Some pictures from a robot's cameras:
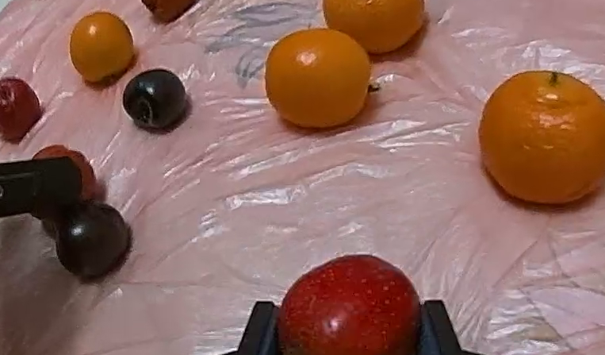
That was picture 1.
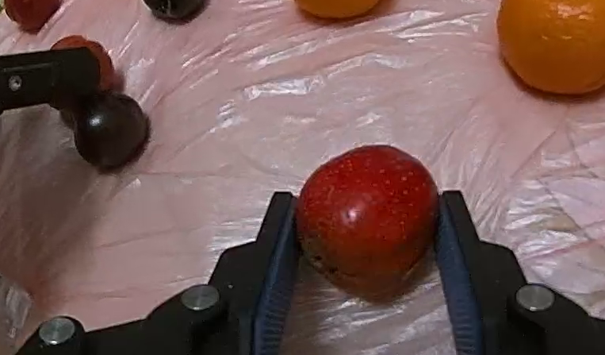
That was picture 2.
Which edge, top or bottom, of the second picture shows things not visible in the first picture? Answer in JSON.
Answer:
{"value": "bottom"}
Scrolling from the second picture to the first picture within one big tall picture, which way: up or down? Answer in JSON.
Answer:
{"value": "up"}
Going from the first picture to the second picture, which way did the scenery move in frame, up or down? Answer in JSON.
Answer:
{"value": "up"}
